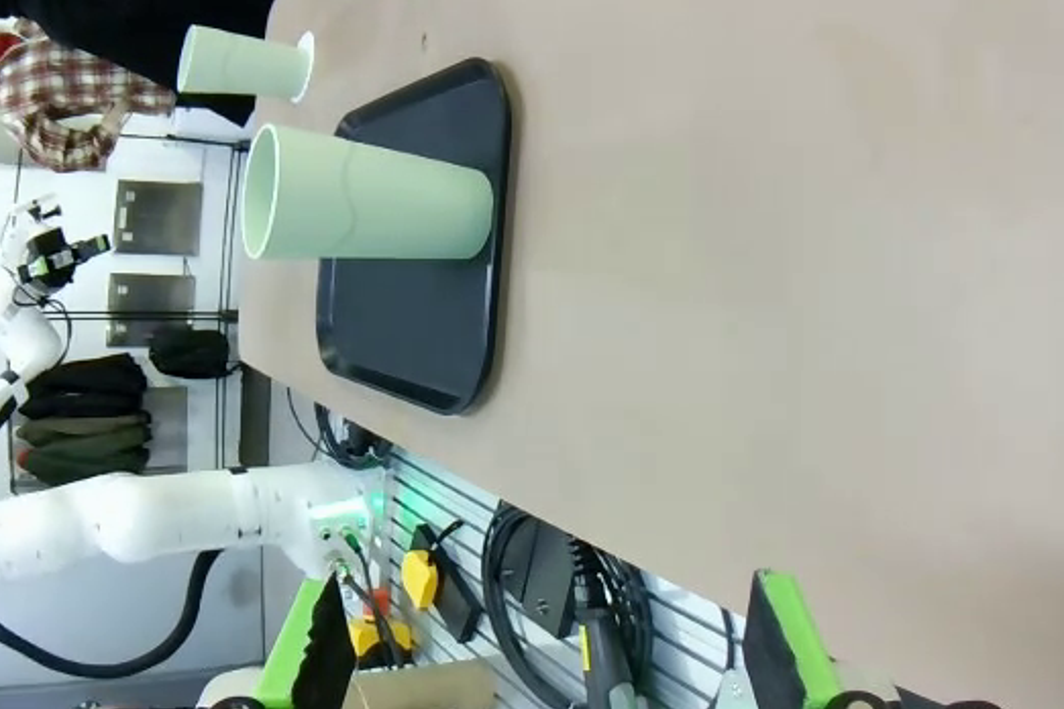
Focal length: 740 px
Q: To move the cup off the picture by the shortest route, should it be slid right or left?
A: left
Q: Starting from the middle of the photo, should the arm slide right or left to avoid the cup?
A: right
